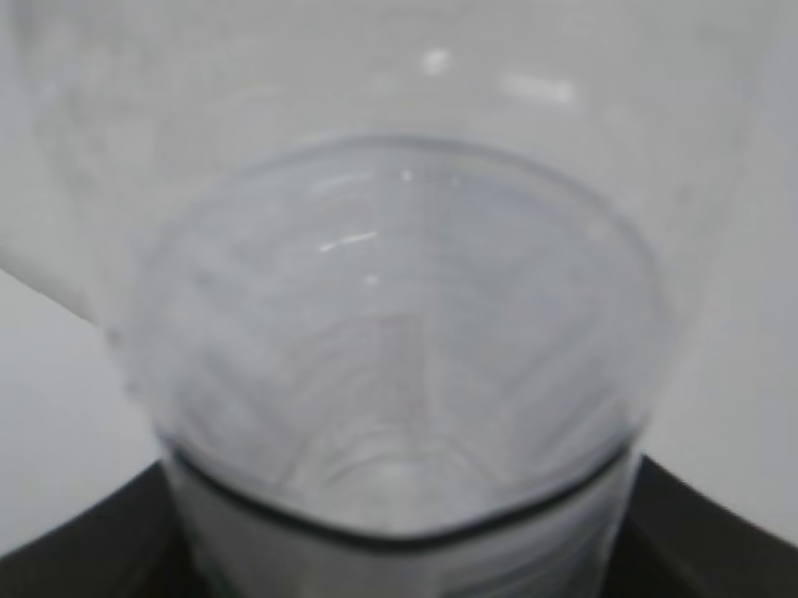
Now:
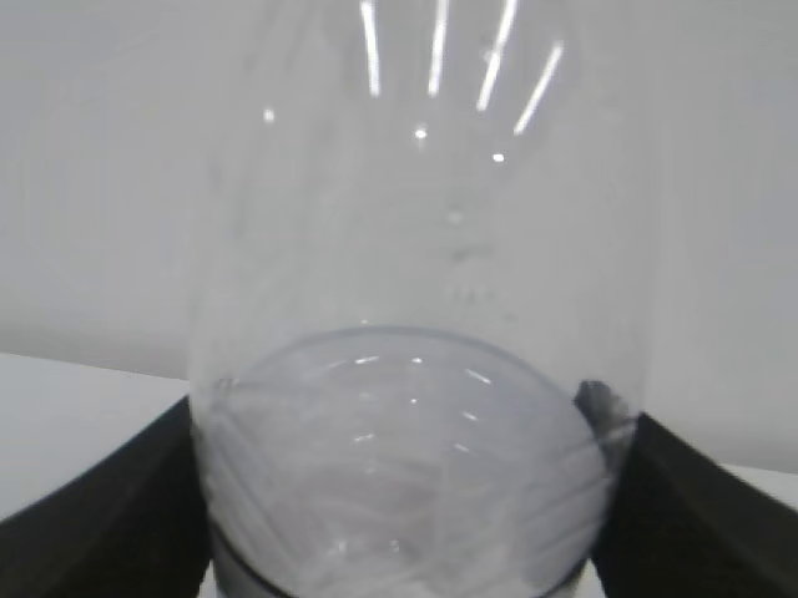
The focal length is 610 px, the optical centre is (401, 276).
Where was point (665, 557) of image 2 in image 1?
on the gripper
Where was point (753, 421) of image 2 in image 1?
out of view
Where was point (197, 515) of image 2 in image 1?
on the gripper
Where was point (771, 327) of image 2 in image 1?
out of view
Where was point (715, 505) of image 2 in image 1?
on the gripper
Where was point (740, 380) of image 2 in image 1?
out of view
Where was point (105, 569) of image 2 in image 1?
on the gripper
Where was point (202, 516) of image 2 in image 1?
on the gripper
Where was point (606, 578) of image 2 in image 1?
on the gripper
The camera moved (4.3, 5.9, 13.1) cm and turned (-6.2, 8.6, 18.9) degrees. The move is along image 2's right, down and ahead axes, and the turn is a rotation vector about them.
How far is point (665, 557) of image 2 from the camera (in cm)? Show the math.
Same point in image 1: it moves with the camera, so can't triangulate
Estimated depth ≈ 8.2 cm
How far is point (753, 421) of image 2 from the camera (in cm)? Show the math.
Same point in image 1: out of view, so can't triangulate
Estimated depth ≈ 30.1 cm
